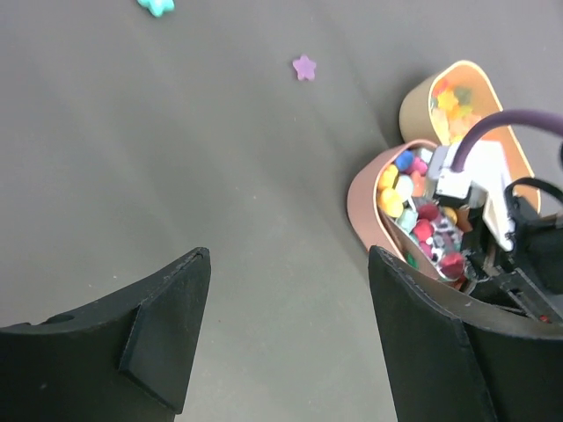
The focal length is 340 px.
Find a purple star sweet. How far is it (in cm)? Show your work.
Position in the image: (304, 67)
Opposite edges: (304, 54), (304, 80)
Span in pixels = 80 − 54 = 26 px
True span ≈ 2.2 cm
Depth = focal length × true span ÷ span in pixels = 340 × 2.2 ÷ 26 = 28.8 cm
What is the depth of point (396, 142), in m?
0.331
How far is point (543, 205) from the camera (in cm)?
43.7
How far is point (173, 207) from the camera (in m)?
0.237
